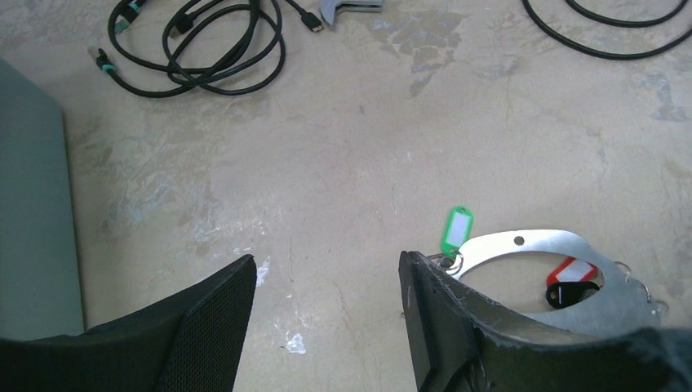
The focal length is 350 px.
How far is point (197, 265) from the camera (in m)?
0.33
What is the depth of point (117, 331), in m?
0.07
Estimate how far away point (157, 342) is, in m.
0.07
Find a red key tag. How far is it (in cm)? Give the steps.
Location: (575, 269)
Endpoints: (551, 272), (595, 266)
Apparent span = √((595 - 551)² + (272 - 266)²) = 44 px
Actual span ≈ 3.8 cm
Distance from the camera = focal length · actual span / apparent span = 350 · 3.8 / 44 = 30.2 cm
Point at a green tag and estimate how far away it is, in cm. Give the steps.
Location: (459, 222)
Endpoints: (450, 255), (464, 208)
Apparent span = √((464 - 450)² + (255 - 208)²) = 49 px
Actual span ≈ 4.6 cm
Distance from the camera = focal length · actual span / apparent span = 350 · 4.6 / 49 = 32.9 cm
